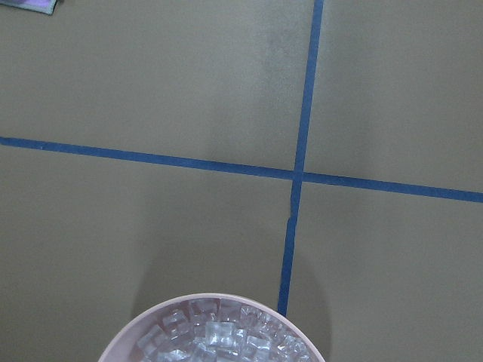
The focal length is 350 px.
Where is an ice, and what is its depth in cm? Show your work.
Pixel: (219, 332)
Endpoints: (205, 335), (233, 335)
Apparent span = 233 − 205 = 28 px
Real span ≈ 2.4 cm
Depth = focal length × real span / apparent span = 350 × 2.4 / 28 = 30.0 cm
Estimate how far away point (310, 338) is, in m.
0.355
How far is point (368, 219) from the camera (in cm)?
36.3
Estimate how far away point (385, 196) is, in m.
0.364
